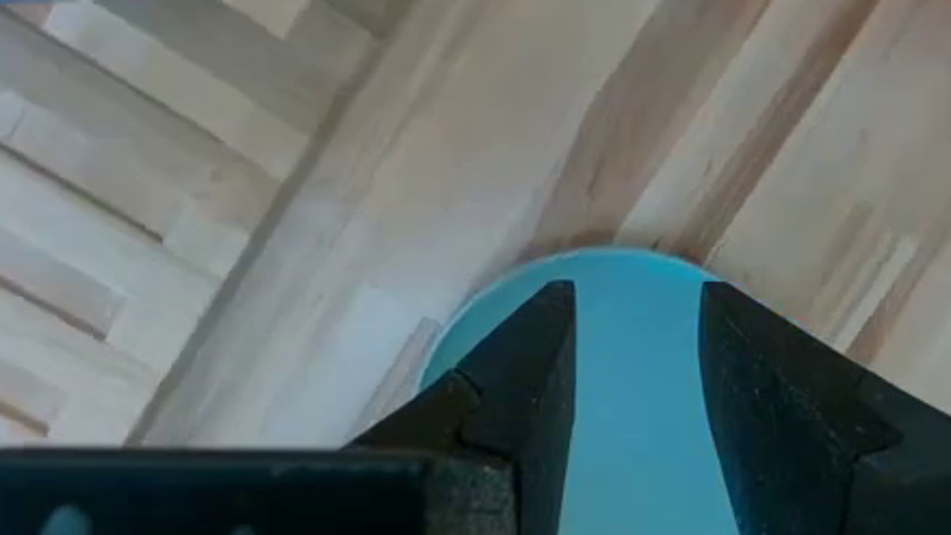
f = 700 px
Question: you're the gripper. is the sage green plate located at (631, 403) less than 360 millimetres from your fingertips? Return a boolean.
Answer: true

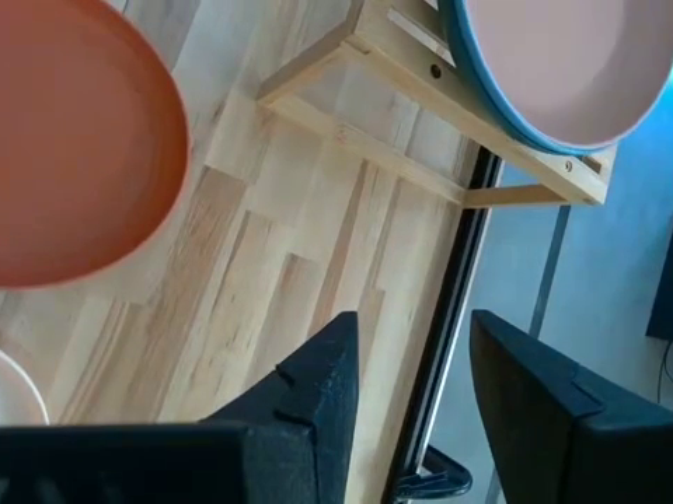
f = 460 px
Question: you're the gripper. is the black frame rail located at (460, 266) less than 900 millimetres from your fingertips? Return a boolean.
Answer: true

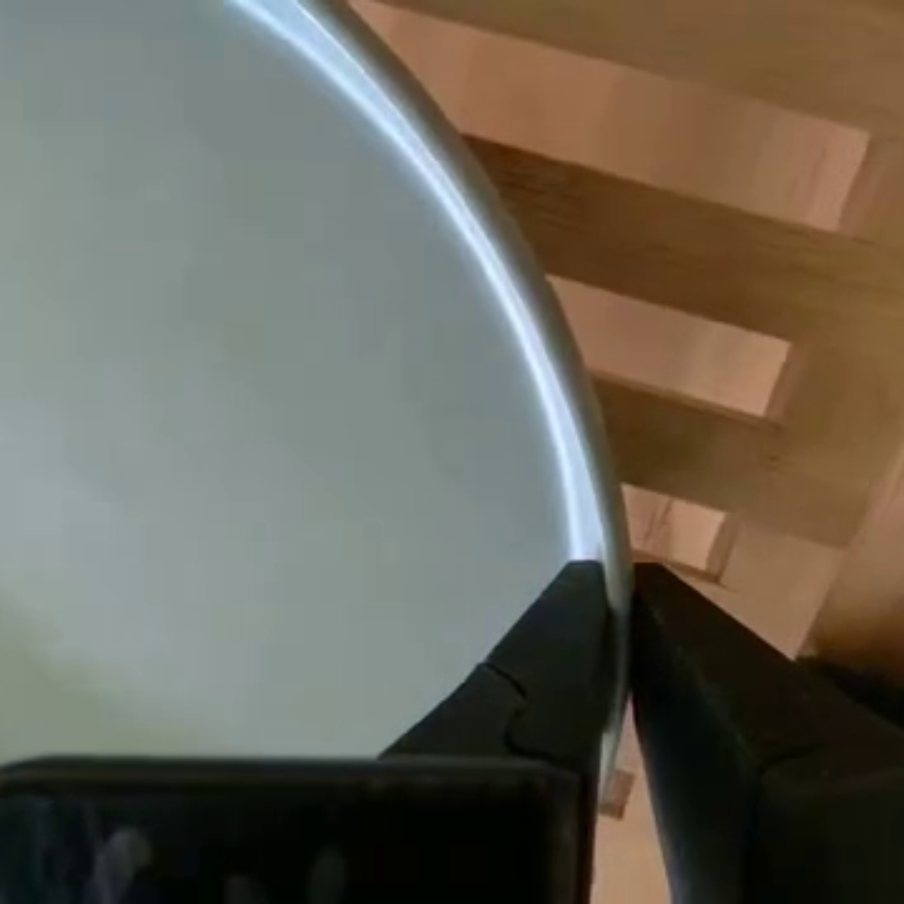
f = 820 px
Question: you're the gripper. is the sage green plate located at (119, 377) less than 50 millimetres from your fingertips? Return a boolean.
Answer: false

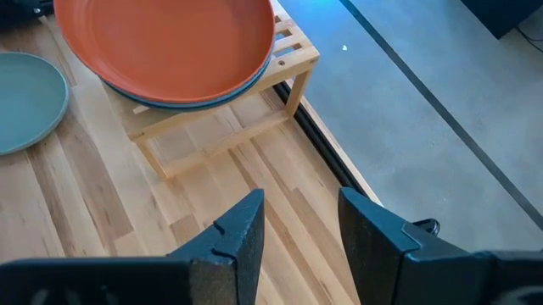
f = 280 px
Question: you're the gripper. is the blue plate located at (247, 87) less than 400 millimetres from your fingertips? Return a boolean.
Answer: true

